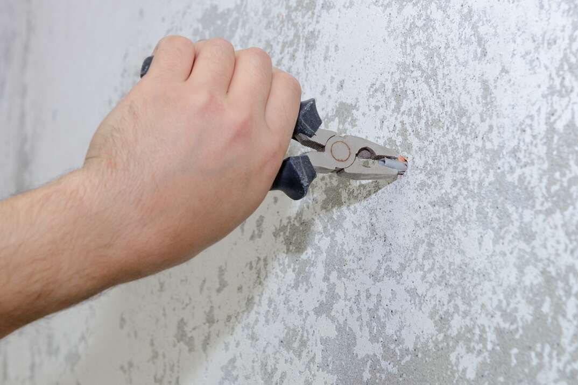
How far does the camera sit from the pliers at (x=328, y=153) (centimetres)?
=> around 46.4 centimetres
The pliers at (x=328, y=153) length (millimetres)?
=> around 165 millimetres
